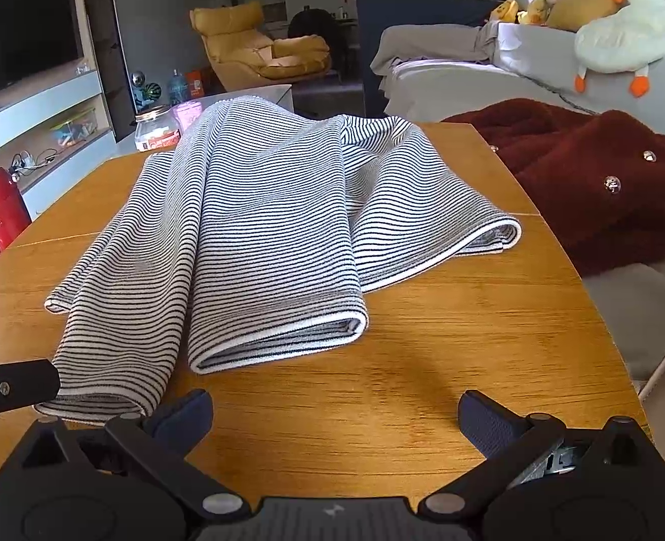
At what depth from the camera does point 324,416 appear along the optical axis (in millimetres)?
155

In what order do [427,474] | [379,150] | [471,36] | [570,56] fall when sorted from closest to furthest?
[427,474], [379,150], [570,56], [471,36]

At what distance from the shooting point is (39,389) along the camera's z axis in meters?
0.119

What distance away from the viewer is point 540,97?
41.66 inches

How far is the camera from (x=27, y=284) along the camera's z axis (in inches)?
10.71

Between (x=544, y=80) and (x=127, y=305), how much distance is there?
1651mm

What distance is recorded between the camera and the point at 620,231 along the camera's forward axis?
0.302 metres

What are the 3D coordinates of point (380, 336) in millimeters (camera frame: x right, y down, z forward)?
(24, 34, 190)

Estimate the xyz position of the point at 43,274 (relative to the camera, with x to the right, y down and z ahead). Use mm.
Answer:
(-273, -4, 283)

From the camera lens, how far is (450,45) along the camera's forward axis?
1.828 meters

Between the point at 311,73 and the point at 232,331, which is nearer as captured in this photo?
the point at 232,331

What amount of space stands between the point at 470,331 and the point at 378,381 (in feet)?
0.190

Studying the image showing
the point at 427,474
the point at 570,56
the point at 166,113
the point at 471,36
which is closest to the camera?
the point at 427,474

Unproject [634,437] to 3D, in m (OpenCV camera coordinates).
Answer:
(0.073, 0.038, 0.063)

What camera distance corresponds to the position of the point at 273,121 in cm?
36.2

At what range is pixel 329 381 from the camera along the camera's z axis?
6.71 inches

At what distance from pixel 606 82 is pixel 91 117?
3.158m

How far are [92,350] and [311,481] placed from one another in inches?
5.48

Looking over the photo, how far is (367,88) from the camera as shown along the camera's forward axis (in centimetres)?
228.7

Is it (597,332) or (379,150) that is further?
(379,150)

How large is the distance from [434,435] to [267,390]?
0.079m

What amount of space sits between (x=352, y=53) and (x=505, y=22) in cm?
259.4

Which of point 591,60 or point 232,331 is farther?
point 591,60
